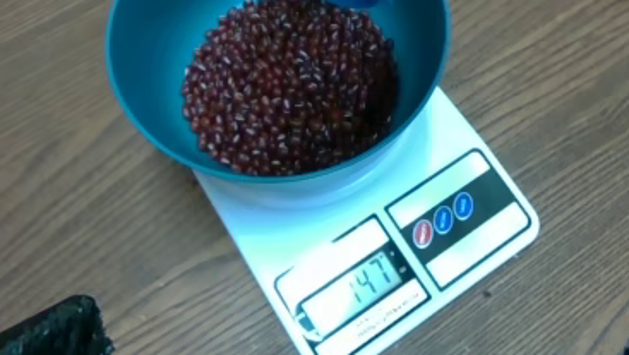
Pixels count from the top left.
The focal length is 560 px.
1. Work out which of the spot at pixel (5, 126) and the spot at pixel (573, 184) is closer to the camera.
spot at pixel (573, 184)
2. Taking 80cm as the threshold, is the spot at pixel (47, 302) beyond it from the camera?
no
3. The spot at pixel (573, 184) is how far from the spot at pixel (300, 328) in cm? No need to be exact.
18
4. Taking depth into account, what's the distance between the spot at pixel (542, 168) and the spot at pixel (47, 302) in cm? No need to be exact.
30
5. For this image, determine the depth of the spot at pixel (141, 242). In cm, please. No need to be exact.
35
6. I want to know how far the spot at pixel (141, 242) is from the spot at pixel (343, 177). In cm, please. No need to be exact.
13
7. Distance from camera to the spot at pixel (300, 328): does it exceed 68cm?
no
